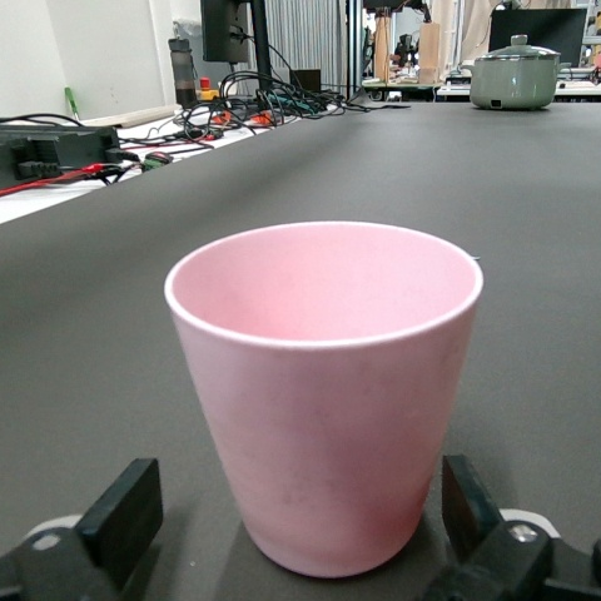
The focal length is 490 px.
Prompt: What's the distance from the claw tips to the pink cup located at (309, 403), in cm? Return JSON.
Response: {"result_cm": 8.3}

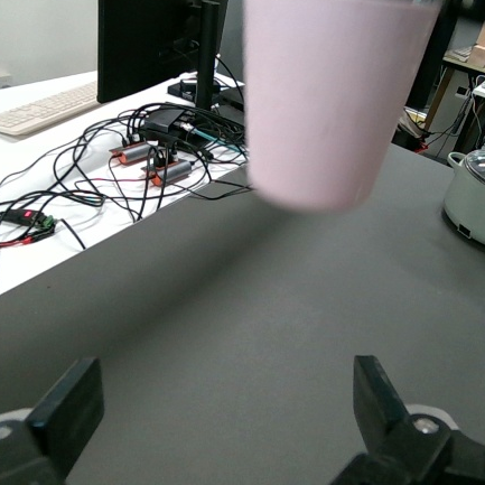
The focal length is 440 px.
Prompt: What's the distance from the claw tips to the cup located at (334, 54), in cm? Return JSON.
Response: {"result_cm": 15.0}

